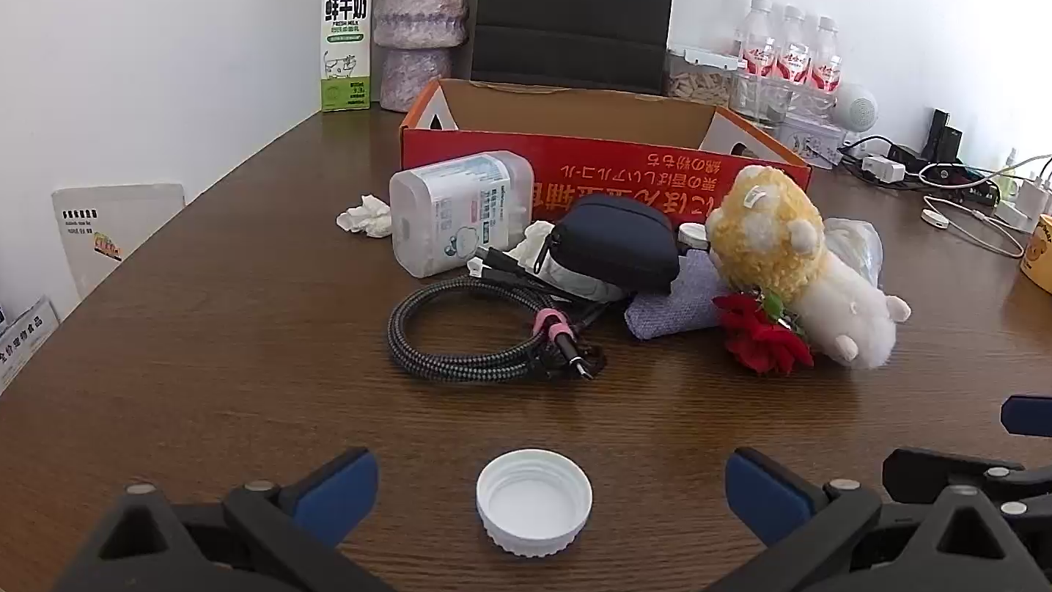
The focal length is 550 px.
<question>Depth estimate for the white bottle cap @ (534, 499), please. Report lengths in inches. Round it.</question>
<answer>8 inches</answer>
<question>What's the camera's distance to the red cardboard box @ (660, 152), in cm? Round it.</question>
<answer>39 centimeters</answer>
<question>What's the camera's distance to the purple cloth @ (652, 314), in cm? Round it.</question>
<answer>29 centimeters</answer>
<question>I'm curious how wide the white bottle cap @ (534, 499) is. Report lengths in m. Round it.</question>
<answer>0.04 meters</answer>
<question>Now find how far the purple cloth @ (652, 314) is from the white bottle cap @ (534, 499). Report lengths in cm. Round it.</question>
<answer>14 centimeters</answer>
